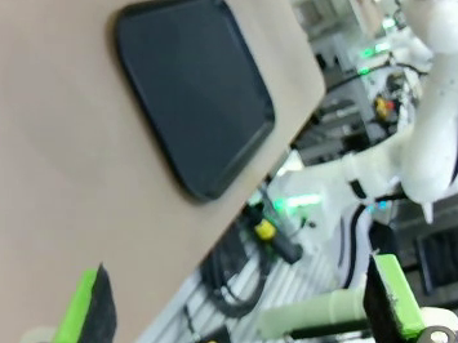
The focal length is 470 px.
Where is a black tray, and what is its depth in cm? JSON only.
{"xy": [183, 54], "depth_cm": 65.2}
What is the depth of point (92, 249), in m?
0.41
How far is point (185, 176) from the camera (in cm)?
54.1
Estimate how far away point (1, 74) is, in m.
0.39
